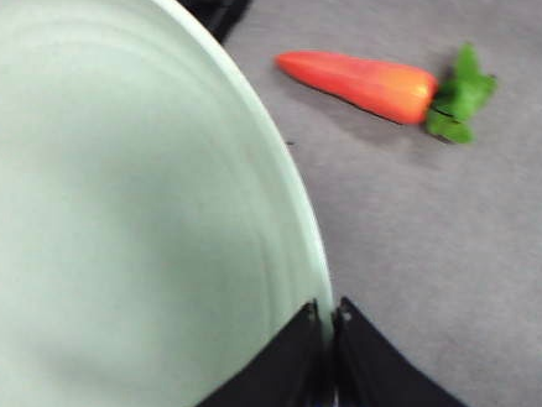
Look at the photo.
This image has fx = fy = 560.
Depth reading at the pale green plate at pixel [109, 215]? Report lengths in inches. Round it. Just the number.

7

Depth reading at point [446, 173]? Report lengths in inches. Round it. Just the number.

16

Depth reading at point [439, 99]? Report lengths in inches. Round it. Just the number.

16

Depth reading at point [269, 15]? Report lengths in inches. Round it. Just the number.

20

